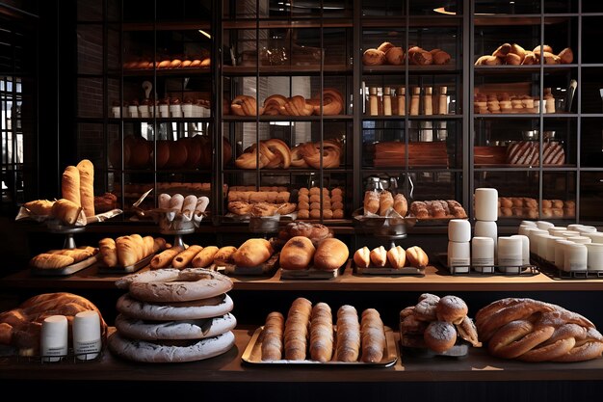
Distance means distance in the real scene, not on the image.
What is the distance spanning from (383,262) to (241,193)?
2.40m

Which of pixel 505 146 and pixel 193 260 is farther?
pixel 505 146

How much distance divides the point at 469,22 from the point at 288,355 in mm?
3678

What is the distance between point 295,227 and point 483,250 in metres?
0.85

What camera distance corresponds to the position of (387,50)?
5344mm

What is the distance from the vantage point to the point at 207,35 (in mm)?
5609

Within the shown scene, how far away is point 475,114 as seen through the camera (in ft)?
17.1

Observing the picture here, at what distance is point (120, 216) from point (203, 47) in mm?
1470

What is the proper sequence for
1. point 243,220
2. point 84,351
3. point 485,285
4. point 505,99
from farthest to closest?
1. point 505,99
2. point 243,220
3. point 485,285
4. point 84,351

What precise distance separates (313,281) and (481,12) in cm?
373

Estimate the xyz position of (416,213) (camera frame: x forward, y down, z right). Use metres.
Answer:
(4.81, 0.08, 0.78)

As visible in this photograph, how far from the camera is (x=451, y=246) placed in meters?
3.13

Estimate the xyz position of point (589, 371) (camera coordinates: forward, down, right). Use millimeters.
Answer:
(2180, 522, 883)

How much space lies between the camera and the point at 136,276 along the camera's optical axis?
238 cm

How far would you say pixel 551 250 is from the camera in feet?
10.3

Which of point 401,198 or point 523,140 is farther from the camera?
point 523,140

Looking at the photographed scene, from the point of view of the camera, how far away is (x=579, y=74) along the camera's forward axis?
16.8 feet

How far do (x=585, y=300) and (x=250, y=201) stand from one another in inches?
110

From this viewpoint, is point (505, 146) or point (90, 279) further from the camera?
point (505, 146)

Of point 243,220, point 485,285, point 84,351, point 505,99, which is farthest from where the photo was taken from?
point 505,99

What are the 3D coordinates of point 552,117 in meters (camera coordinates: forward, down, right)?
(5.23, -0.62, 1.84)

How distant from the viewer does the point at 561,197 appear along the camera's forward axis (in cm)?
581

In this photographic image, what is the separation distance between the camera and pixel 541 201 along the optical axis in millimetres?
5258
